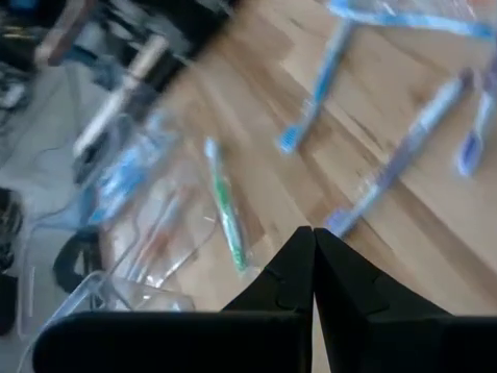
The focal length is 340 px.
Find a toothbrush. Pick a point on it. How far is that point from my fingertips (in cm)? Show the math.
Where the fingertips would meet: pixel (314, 249), depth ≈ 11.0 cm
Toothbrush: pixel (289, 140), depth ≈ 35.7 cm
Ahead = object depth - fingertip depth = 35.7 - 11.0 = 24.7 cm
Right of the fingertips ≈ -0.4 cm
Down from the fingertips ≈ -7.2 cm
Distance = sqrt(ahead^2 + right^2 + down^2) = sqrt(24.7^2 + (-0.4)^2 + (-7.2)^2) = 25.7 cm
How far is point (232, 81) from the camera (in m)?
0.477
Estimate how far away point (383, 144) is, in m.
0.303
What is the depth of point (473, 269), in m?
0.230
